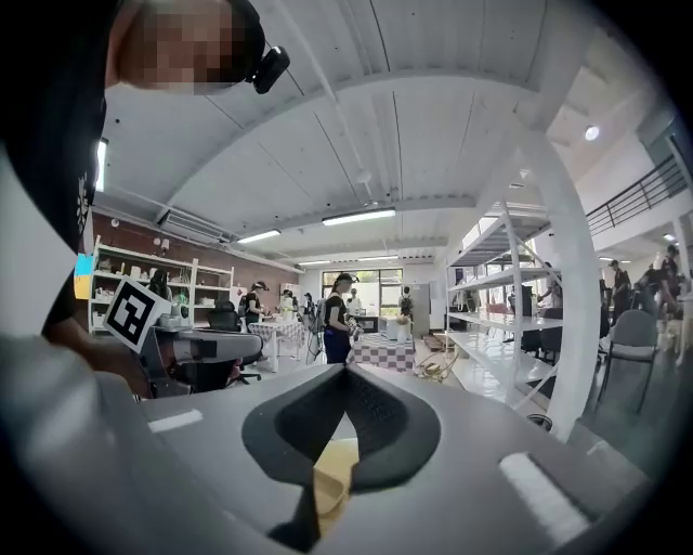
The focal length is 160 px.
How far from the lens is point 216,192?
2.04 m

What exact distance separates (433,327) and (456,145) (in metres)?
5.04

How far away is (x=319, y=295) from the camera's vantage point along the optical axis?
4.64m

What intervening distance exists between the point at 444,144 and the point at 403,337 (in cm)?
221.1

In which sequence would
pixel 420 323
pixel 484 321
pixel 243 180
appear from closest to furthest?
pixel 484 321, pixel 243 180, pixel 420 323

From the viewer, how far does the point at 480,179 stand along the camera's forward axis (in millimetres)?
1705

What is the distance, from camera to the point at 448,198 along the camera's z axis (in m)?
2.24

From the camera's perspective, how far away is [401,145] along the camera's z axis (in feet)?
4.76

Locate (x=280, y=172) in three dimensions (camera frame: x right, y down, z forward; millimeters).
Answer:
(-877, -1478, 1888)

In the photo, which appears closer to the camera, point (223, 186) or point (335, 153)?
point (335, 153)

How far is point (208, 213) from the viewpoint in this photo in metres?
2.58

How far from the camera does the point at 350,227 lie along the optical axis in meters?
3.56

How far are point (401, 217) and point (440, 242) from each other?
163.4 cm

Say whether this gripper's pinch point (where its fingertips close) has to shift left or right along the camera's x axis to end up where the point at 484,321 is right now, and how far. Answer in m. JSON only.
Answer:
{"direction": "right", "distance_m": 1.377}

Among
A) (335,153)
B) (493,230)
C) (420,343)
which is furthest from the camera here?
(420,343)

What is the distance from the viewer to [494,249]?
161.5 centimetres

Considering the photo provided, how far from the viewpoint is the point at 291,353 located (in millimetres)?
3250

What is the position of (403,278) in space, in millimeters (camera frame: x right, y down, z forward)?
(1730, -119, 4756)

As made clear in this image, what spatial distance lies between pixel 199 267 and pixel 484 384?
5.30 m

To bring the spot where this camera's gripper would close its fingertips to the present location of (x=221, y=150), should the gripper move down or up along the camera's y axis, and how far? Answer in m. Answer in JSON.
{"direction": "up", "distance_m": 1.434}

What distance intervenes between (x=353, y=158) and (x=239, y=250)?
402.2 centimetres

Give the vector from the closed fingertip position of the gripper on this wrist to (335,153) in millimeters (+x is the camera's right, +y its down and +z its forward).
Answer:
(-118, -1555, 1512)

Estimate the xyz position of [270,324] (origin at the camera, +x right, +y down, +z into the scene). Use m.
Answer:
(-1.272, 0.717, 2.563)

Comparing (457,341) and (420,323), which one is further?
(420,323)

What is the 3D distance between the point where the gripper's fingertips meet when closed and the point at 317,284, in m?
4.66

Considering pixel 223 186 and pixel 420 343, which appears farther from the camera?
pixel 420 343

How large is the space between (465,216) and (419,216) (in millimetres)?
881
